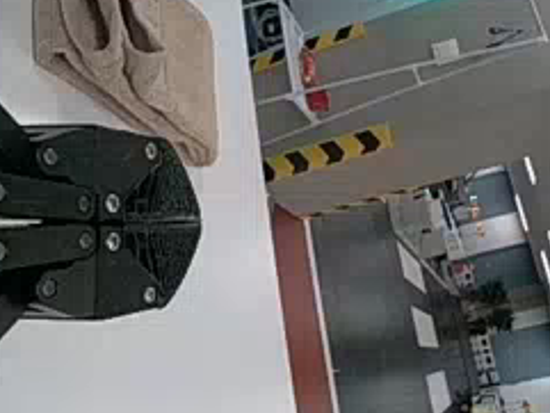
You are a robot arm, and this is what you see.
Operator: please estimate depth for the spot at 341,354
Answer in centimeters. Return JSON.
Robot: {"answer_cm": 344}
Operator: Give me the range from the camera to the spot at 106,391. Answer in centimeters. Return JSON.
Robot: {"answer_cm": 38}
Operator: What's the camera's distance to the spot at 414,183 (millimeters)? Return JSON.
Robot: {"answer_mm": 2957}
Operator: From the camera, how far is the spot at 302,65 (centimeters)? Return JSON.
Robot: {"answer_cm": 239}
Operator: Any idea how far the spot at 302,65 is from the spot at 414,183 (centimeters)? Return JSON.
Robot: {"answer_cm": 106}
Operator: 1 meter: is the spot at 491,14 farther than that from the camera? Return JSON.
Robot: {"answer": true}
